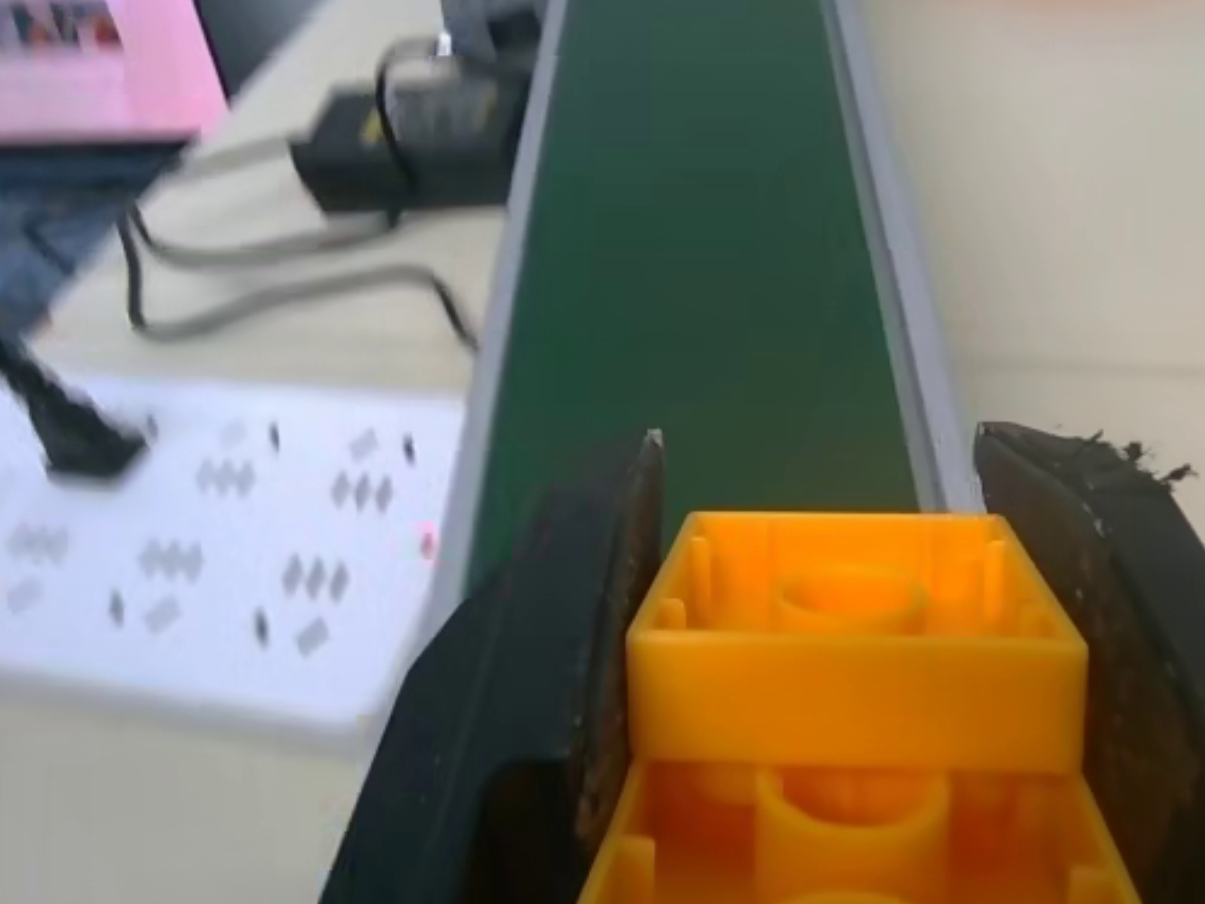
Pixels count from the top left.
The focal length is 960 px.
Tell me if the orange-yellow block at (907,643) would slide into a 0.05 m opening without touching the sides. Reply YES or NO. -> YES.
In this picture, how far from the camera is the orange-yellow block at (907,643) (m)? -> 0.07 m.
